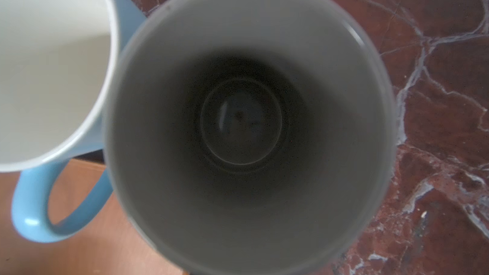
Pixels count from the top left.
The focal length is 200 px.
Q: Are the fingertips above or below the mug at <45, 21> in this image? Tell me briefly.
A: The fingertips appear below the mug at <45, 21> in the image.
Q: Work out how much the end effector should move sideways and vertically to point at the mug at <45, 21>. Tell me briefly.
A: 9.2 cm to the left and 8.0 cm up, roughly.
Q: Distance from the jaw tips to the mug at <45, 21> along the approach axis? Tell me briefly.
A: Estimated 5.0 cm.
